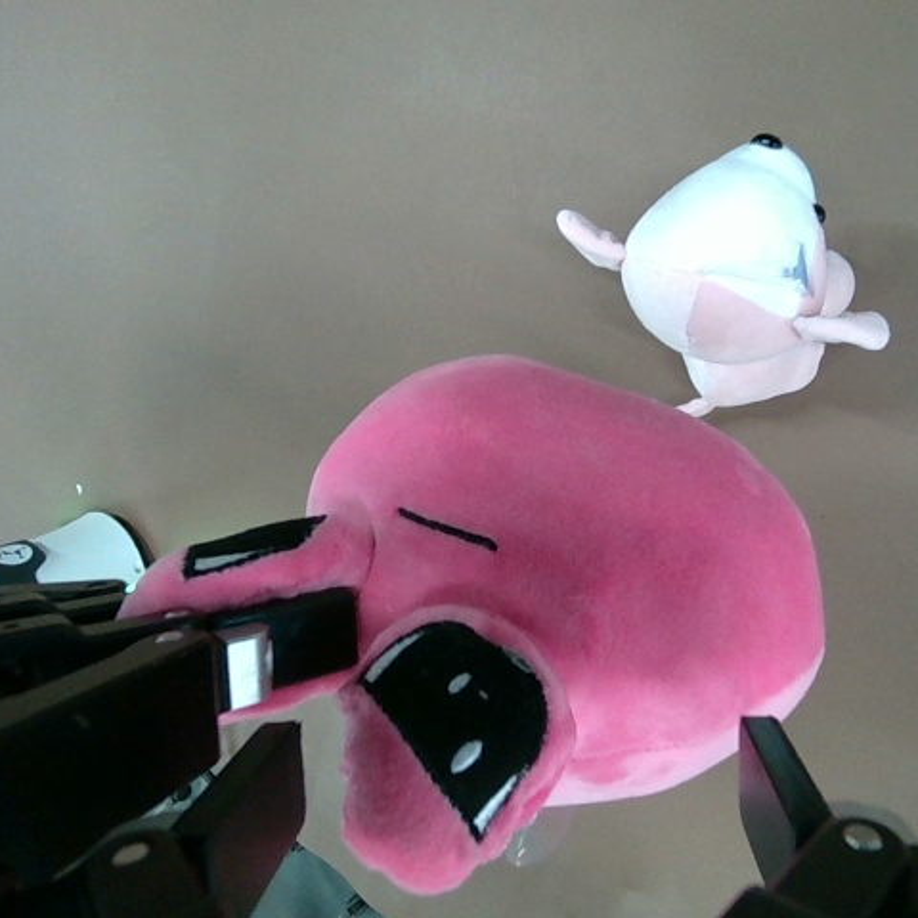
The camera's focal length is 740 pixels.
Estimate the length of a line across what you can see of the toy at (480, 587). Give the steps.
Physical span ≈ 13.5 cm
Opposite edges: (355, 419), (635, 797)
Apparent span = √((635 − 355)² + (797 − 419)²) = 470 px
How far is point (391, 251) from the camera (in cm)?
63.0
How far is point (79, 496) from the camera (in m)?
0.92
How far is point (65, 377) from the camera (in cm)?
88.1
